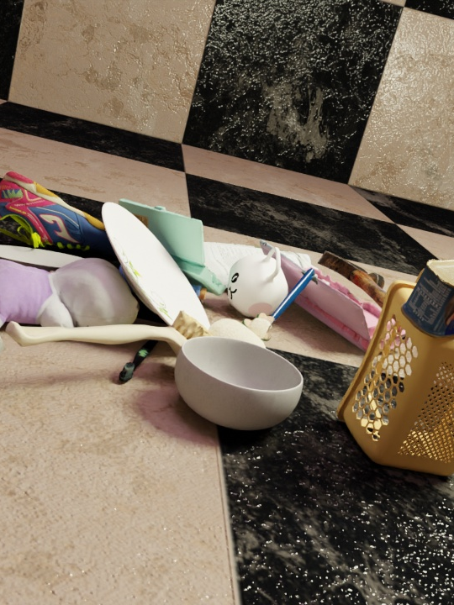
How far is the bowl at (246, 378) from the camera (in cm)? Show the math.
Edges: (175, 383), (303, 383)
True size across the view ≈ 13.5 cm
Size in the image = 303 - 175 = 128 px
Focal length ≈ 770 px
Distance from the camera = focal length * true size / size in the image = 770 * 13.5 / 128 = 81.2 cm
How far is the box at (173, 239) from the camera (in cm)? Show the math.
Edges: (130, 200), (218, 294)
True size across the view ≈ 19.5 cm
Size in the image = sqrt((218 - 130)^2 + (294 - 200)^2) = 129 px
Distance from the camera = focal length * true size / size in the image = 770 * 19.5 / 129 = 116.4 cm
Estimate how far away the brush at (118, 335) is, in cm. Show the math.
Edges: (17, 342), (207, 331)
True size across the view ≈ 20.2 cm
Size in the image = sqrt((207 - 17)^2 + (342 - 331)^2) = 190 px
Distance from the camera = focal length * true size / size in the image = 770 * 20.2 / 190 = 81.9 cm
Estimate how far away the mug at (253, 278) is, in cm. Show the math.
Edges: (254, 254), (254, 317)
True size across the view ≈ 9.4 cm
Size in the image = 317 - 254 = 63 px
Distance from the camera = focal length * true size / size in the image = 770 * 9.4 / 63 = 114.9 cm
